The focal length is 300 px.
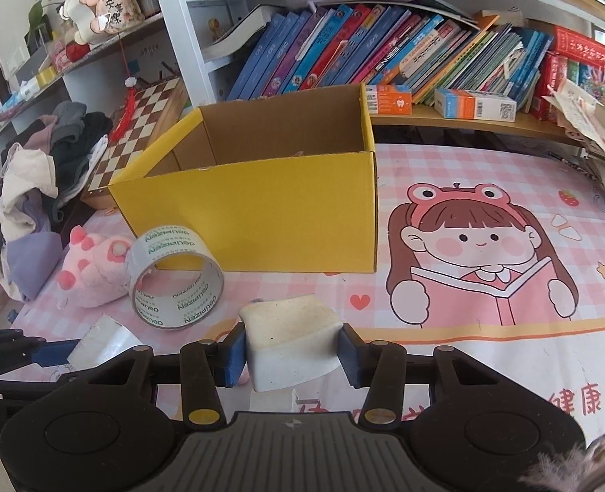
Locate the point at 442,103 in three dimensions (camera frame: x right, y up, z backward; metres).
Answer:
(0.230, 0.236, -0.415)

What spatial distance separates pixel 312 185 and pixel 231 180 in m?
0.060

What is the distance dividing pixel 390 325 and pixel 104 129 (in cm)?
68.7

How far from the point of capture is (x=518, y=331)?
193mm

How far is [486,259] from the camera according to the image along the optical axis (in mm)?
253

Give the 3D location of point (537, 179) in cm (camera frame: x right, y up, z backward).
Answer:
(35.1, 10.3, -33.7)

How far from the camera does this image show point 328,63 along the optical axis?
459 millimetres

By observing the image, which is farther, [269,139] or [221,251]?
[269,139]

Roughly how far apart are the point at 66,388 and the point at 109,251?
0.253 m

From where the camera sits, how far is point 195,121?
14.88 inches

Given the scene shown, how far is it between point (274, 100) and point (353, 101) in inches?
4.12

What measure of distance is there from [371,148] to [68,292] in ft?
1.026

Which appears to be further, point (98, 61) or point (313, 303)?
point (98, 61)

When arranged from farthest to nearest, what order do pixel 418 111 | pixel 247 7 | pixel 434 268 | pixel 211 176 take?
pixel 247 7 > pixel 418 111 > pixel 434 268 > pixel 211 176

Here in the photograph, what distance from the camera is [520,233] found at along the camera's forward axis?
269mm

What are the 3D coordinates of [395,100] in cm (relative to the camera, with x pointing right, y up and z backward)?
(15.2, 23.8, -43.2)

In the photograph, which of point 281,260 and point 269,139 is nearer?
point 281,260

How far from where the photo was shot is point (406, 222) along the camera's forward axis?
31.0 cm

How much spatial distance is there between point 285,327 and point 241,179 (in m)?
0.125

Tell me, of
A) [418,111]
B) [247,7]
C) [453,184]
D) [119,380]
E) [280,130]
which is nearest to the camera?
[119,380]

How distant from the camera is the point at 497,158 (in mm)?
387

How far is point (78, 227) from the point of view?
0.269 m

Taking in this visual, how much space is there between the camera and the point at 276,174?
205 millimetres
